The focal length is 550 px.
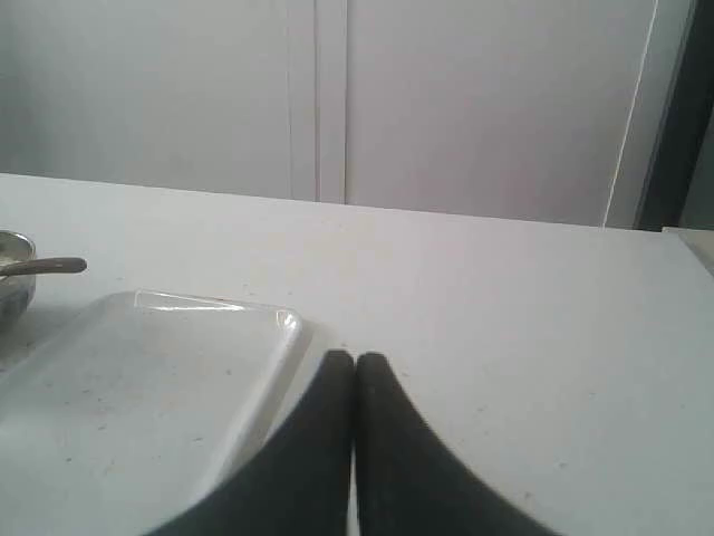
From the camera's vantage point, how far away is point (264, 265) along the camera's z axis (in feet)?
1.85

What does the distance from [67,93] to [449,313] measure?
947 mm

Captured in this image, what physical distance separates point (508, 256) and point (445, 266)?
0.07 metres

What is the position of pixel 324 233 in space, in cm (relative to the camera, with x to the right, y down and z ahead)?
(-3.6, -1.1, 62.8)

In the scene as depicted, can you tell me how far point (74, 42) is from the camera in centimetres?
102.7

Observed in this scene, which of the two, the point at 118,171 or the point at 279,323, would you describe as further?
the point at 118,171

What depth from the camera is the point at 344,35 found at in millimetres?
915

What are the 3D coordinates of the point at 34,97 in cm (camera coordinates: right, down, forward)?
(-63.5, -28.9, 109.6)

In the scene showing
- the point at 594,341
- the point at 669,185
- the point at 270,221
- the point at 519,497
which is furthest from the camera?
the point at 669,185

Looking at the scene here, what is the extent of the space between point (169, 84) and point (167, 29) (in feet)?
0.31

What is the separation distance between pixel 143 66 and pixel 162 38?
6.7cm

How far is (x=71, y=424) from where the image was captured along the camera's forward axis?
1.161 ft

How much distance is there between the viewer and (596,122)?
87.9 cm

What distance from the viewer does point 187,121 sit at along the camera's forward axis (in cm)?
103.9

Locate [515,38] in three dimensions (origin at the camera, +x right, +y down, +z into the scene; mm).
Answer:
(250, -320, 862)

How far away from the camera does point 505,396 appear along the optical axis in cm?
37.3

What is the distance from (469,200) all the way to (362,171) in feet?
0.66

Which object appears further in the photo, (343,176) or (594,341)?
(343,176)

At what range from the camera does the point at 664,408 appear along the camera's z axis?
0.36m

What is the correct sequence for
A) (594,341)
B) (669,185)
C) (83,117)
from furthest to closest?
(83,117)
(669,185)
(594,341)

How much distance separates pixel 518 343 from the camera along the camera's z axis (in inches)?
16.79

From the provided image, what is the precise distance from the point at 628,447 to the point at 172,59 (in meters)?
0.95
